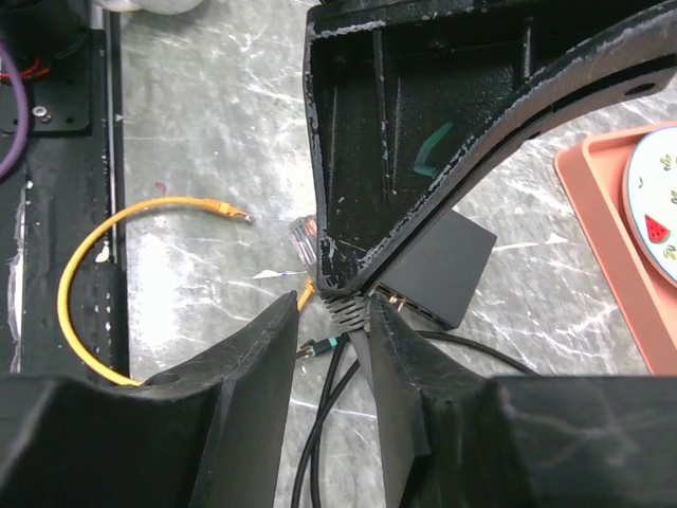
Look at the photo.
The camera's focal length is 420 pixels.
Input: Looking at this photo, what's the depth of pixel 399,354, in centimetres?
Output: 9.0 cm
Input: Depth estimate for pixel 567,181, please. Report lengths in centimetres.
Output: 45.5 cm
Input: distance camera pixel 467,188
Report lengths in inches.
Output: 5.3 in
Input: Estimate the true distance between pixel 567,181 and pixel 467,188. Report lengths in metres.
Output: 0.385 m
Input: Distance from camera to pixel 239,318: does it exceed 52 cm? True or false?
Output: False
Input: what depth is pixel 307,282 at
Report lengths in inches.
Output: 14.3 in
